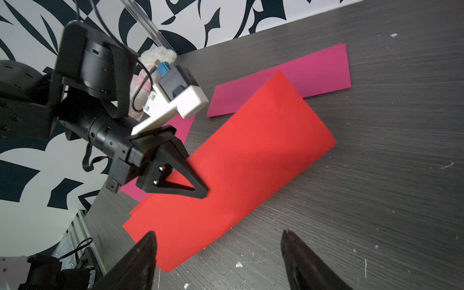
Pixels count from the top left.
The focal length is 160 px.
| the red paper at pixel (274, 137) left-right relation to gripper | right |
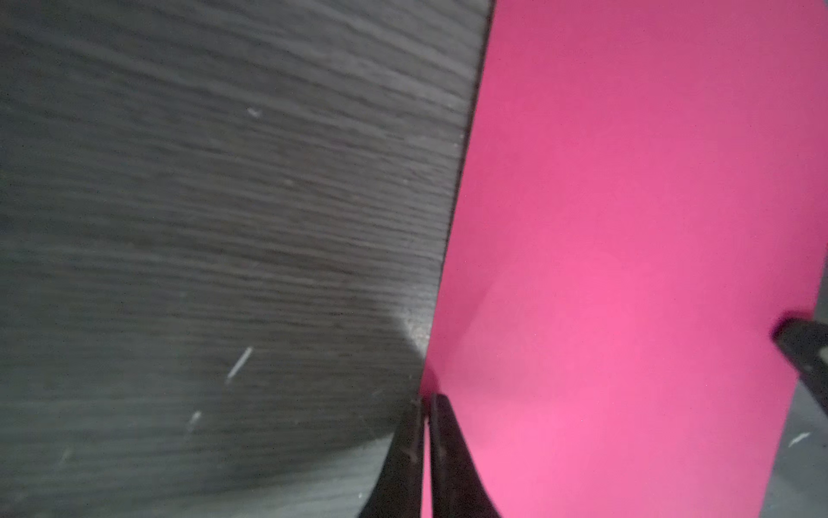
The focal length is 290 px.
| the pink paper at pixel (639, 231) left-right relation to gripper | right |
